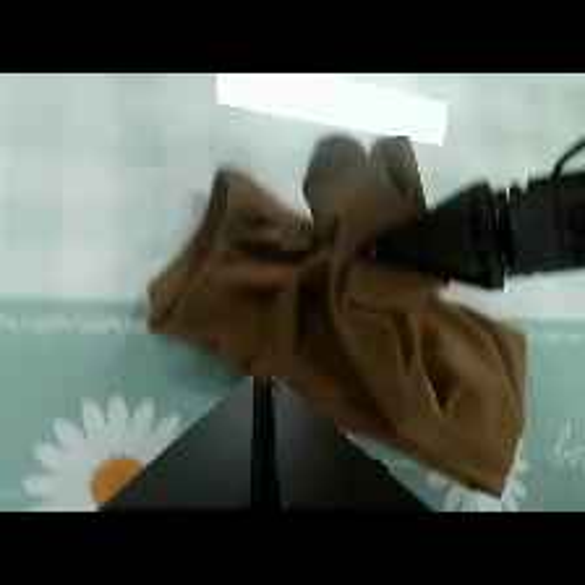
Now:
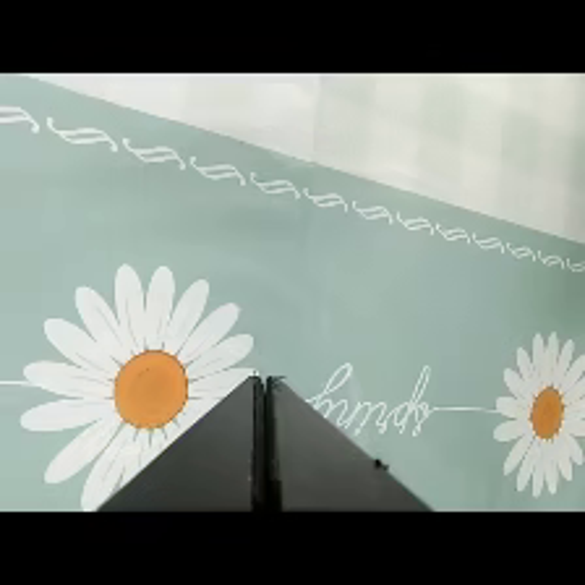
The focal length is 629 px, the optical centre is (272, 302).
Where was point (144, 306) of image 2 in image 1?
[106, 425]
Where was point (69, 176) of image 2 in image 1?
[41, 347]
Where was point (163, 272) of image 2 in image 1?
[117, 399]
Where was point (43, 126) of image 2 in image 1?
[20, 322]
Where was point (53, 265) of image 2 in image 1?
[37, 407]
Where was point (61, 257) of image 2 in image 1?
[42, 401]
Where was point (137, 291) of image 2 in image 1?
[99, 415]
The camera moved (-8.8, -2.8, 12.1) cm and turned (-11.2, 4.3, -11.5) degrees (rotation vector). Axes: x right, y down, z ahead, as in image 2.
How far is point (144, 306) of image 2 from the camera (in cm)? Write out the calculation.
In image 1: (106, 425)
Lens distortion: small
Without the rotation = (106, 425) rotated by (11.2, -4.3, 11.5) degrees = (48, 262)
Disparity in x = 48 - 144 = -96 px
Pixels from centre = 48 - 272 = -224 px
Depth = (focal length * move right - pixels from centre * move ahead) / disparity = (629 * (-8.8) - (-224) * 12.1) / (-96) = (-5535.2 - (-2710.4)) / (-96) = -2824.8 / (-96) = 29.4 cm
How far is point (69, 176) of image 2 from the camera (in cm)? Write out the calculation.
In image 1: (41, 347)
Lens distortion: small
Without the rotation = (41, 347) rotated by (11.2, -4.3, 11.5) degrees = (-9, 170)
Disparity in x = -9 - 69 = -78 px
Pixels from centre = -9 - 272 = -281 px
Depth = (focal length * move right - pixels from centre * move ahead) / disparity = (629 * (-8.8) - (-281) * 12.1) / (-78) = (-5535.2 - (-3400.1)) / (-78) = -2135.1 / (-78) = 27.4 cm
